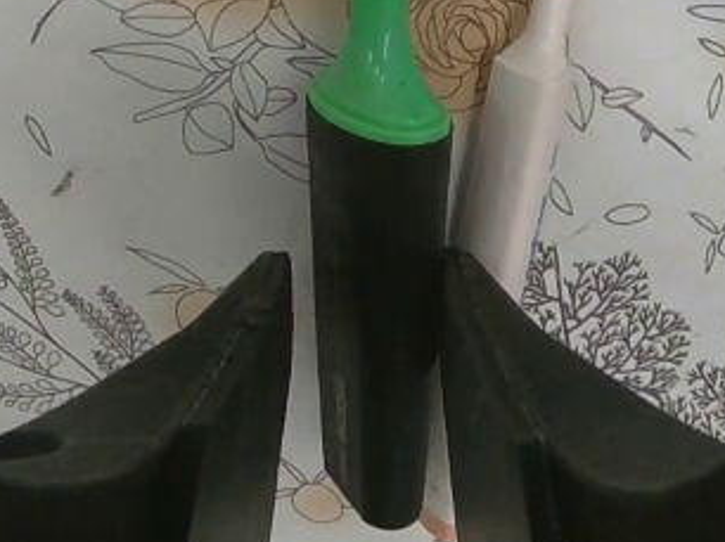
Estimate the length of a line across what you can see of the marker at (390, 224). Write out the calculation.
Actual size ≈ 1.9 cm
Opposite edges: (314, 228), (444, 222)
Size in the image = √((444 − 314)² + (228 − 222)²) = 130 px
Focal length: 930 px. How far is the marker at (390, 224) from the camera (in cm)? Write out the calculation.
Depth = focal length × actual size ÷ size in the image = 930 × 1.9 ÷ 130 = 13.6 cm
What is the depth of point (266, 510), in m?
0.116
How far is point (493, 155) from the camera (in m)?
0.146
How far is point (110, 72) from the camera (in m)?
0.145
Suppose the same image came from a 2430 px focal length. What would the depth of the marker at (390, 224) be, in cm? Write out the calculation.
Depth = focal length × actual size ÷ size in the image = 2430 × 1.9 ÷ 130 = 35.5 cm
